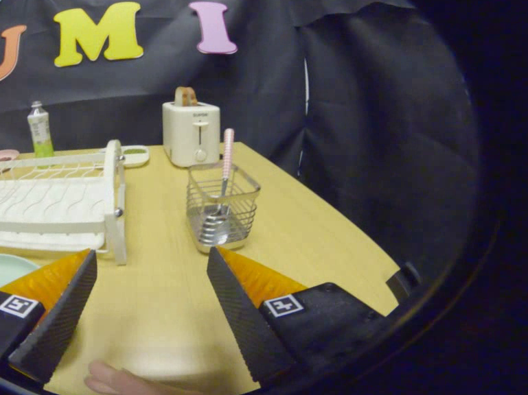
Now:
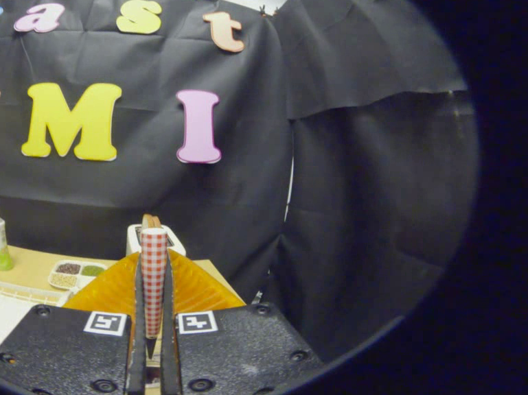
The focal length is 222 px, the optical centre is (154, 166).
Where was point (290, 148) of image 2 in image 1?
[300, 49]
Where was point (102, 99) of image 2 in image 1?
[124, 12]
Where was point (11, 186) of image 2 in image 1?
[47, 95]
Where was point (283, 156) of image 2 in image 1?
[295, 55]
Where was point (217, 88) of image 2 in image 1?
[224, 1]
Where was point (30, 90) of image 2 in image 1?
[56, 17]
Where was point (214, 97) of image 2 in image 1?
[223, 6]
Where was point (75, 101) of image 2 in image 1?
[100, 17]
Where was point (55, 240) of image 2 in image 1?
[94, 138]
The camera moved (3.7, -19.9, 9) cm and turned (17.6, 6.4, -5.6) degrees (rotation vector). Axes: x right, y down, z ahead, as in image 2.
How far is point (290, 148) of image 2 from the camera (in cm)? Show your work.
Match in image 1: (300, 49)
Lens distortion: too large to triangulate
Estimated depth ~ 79.8 cm
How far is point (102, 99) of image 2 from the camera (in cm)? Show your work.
Match in image 1: (124, 12)
Lens distortion: too large to triangulate
Estimated depth ~ 71.6 cm
